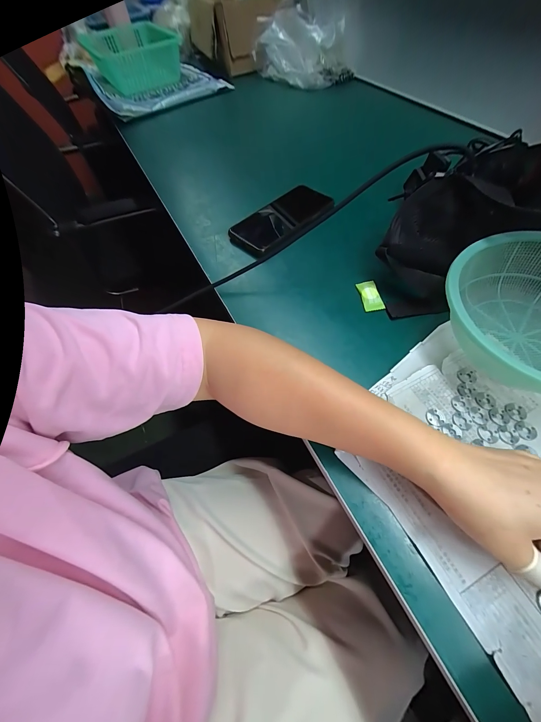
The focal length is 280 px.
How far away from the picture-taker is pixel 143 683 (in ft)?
0.744

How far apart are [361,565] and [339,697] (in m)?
0.147

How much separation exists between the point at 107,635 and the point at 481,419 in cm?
35.9

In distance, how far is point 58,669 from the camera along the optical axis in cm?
17.2

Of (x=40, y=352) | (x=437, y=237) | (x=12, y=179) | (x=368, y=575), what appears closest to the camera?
(x=40, y=352)

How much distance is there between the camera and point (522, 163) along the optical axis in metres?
0.321

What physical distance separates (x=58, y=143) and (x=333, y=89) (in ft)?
3.082

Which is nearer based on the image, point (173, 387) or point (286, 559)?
point (173, 387)

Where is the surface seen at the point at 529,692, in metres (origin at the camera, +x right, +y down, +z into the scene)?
(0.163, 0.209, 0.176)

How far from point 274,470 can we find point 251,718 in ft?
0.844

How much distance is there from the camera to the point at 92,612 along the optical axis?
0.657 feet

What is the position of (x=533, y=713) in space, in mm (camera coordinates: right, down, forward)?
(161, 216, 171)

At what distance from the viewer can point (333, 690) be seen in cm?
31.2

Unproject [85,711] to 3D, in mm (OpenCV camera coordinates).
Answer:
(-118, 225, 179)

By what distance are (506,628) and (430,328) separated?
253 millimetres

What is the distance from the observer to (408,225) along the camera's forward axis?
0.327 metres

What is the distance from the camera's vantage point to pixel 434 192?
12.58 inches

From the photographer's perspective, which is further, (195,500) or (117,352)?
(195,500)

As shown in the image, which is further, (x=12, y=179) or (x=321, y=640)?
(x=12, y=179)

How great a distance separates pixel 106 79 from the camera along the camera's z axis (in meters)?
0.872

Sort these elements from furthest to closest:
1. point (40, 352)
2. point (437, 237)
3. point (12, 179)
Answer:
point (12, 179) > point (437, 237) > point (40, 352)

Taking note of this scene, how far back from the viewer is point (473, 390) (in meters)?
0.281

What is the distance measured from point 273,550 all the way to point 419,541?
8.95 inches
